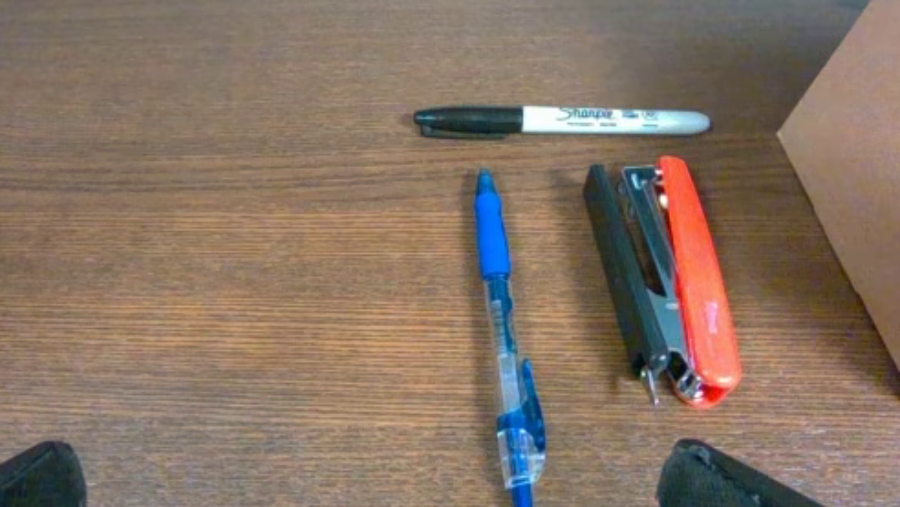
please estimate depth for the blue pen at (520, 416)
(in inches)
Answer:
About 7.9 inches
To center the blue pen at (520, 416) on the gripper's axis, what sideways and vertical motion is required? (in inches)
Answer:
Right: 1.9 inches, down: 2.5 inches
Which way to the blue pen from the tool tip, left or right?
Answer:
Right
